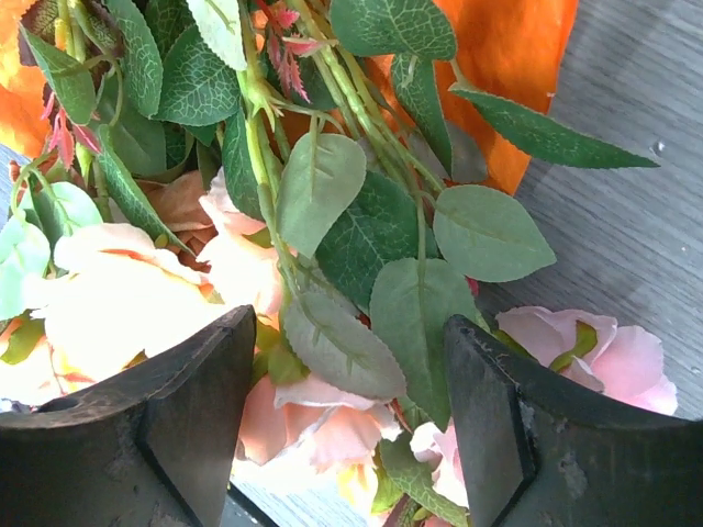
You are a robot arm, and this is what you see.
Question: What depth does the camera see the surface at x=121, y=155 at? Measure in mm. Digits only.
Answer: 171

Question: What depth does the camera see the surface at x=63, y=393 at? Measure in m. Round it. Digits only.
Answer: 0.20

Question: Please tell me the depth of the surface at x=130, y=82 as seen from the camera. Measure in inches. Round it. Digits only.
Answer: 7

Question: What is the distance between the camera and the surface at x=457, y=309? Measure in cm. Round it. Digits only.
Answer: 13

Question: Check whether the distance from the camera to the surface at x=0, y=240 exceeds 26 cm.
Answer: No

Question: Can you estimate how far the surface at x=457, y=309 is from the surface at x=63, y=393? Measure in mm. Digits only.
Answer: 174

